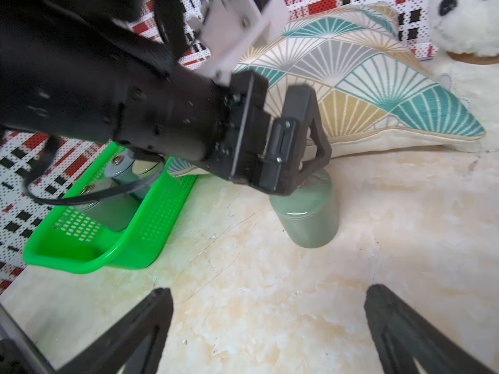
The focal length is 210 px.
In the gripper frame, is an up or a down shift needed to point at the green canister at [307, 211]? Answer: Shift down.
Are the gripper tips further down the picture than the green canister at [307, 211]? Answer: Yes.
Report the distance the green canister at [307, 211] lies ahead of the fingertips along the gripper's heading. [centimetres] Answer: It's 13.5 cm.
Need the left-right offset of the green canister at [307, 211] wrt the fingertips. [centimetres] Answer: Looks like 4.6 cm right.
